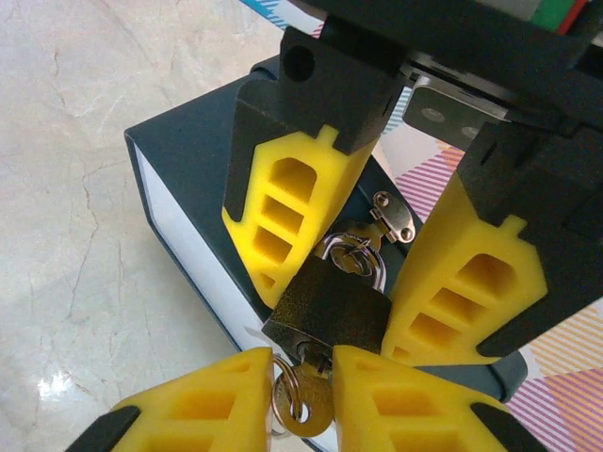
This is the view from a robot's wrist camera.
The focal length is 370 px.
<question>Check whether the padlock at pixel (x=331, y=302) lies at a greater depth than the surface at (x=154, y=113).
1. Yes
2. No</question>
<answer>2</answer>
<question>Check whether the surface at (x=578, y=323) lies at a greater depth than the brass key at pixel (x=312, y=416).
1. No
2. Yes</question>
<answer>2</answer>
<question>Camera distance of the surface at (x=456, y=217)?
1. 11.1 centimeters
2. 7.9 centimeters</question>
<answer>2</answer>
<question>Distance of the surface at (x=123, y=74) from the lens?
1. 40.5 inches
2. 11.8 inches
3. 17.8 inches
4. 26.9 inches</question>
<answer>2</answer>
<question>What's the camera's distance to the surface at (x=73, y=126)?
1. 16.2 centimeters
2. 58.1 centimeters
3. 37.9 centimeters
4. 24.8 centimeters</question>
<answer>4</answer>
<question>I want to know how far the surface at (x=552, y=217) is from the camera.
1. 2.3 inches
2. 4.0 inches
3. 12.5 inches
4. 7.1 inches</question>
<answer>1</answer>
